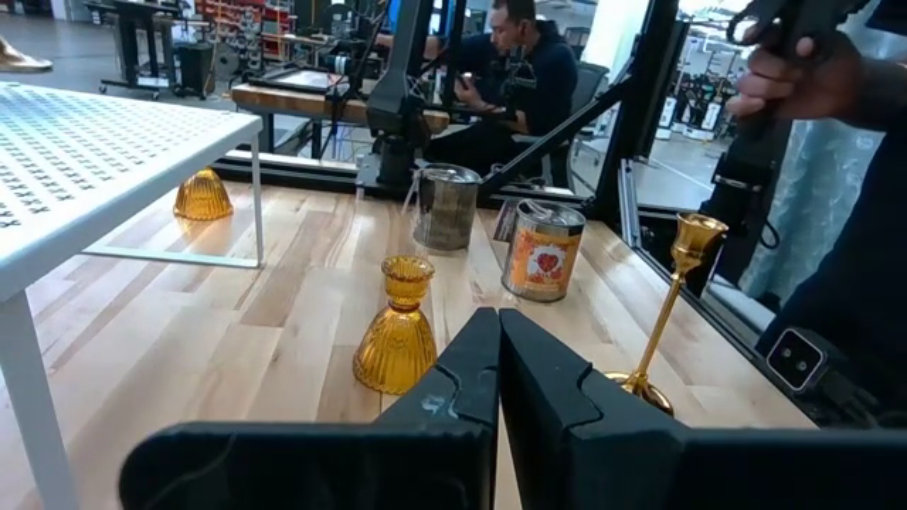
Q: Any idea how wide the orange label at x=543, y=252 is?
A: 0.066 meters
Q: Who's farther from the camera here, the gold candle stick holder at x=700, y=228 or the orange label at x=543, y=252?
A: The orange label
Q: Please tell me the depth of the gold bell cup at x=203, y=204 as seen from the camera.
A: 0.578 meters
